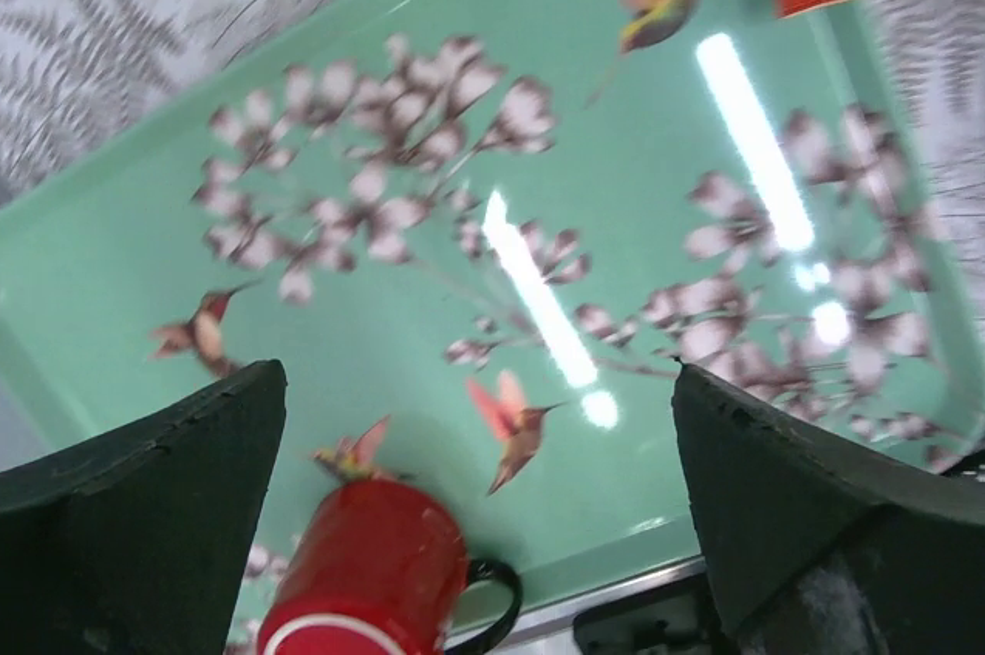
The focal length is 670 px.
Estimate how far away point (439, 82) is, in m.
0.29
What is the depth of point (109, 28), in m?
0.31
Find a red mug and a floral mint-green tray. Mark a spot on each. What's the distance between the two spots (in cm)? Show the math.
Red mug: at (382, 570), depth ≈ 29.9 cm
Floral mint-green tray: at (497, 213), depth ≈ 30.6 cm
Difference in the image plane ≈ 17.0 cm
Depth difference = 30.6 - 29.9 = 0.7 cm
Total distance = √(difference in the image plane² + depth difference²) = √(17.0² + 0.7²) = 17.0 cm
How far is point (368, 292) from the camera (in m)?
0.33
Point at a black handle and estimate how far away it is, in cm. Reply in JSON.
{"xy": [483, 569], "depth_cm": 35.6}
